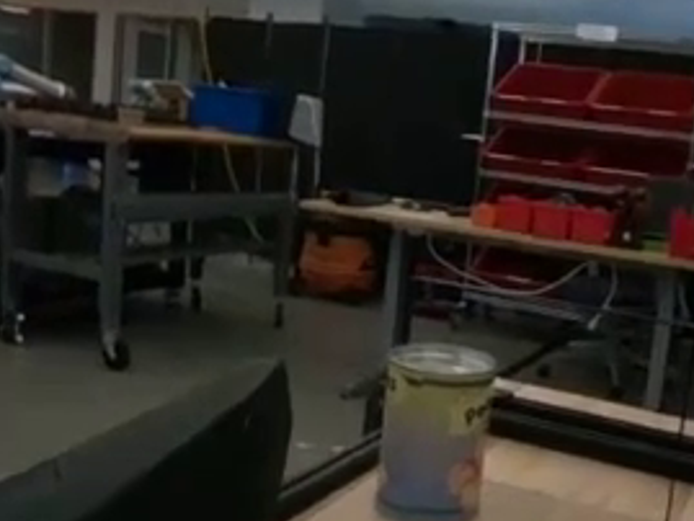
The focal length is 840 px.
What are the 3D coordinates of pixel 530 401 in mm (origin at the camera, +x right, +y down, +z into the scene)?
(193, 149, 865)

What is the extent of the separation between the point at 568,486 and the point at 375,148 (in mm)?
3825

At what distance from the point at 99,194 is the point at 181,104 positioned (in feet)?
2.13

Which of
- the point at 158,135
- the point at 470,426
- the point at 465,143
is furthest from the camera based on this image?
the point at 465,143

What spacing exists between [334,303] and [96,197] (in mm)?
1485

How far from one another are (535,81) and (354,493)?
3983 millimetres

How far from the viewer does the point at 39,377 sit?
3617mm

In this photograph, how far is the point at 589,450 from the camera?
752 millimetres

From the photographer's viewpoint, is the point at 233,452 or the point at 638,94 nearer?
the point at 233,452

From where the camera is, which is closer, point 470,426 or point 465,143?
point 470,426

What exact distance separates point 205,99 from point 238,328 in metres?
1.15

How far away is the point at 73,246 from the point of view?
4.10 metres

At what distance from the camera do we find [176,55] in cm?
537.4

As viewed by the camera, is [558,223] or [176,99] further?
[176,99]

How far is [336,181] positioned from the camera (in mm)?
4472

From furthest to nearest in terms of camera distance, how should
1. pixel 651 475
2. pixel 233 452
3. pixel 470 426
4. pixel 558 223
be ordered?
pixel 558 223
pixel 651 475
pixel 470 426
pixel 233 452

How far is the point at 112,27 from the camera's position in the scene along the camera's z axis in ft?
18.07

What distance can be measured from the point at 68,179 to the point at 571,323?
2.34 m

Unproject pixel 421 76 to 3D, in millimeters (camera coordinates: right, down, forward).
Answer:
(401, -966, 4394)

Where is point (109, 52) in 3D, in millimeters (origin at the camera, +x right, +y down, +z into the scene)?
(-1404, -1270, 5505)

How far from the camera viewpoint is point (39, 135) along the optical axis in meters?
3.97

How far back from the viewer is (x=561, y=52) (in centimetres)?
445.7

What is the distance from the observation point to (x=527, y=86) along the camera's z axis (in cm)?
427.9
